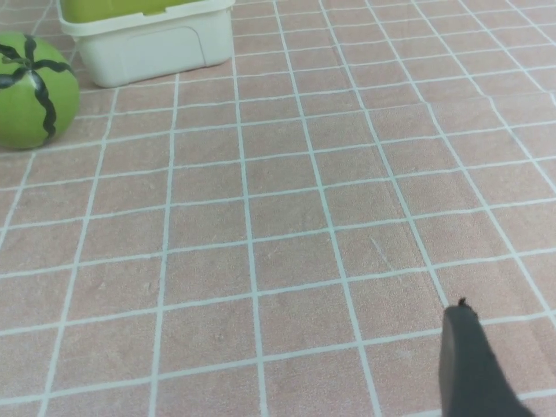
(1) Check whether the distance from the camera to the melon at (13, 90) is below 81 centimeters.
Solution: Yes.
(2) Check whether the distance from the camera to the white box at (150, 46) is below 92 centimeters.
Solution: Yes.
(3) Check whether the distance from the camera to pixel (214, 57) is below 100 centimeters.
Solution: Yes.
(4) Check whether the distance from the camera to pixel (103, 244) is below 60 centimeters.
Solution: Yes.
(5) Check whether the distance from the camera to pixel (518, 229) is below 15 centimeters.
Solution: No.
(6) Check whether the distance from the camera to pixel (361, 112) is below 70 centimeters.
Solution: Yes.
